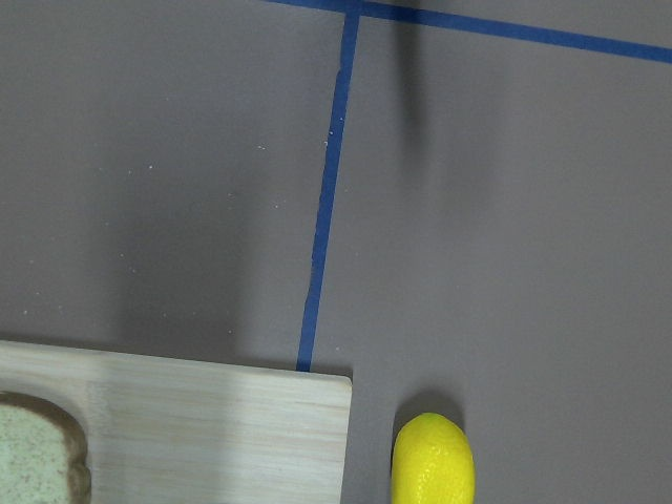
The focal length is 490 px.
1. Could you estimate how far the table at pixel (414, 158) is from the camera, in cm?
34.5cm
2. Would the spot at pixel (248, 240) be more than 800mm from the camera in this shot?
no
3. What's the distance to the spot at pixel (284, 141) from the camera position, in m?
0.342m
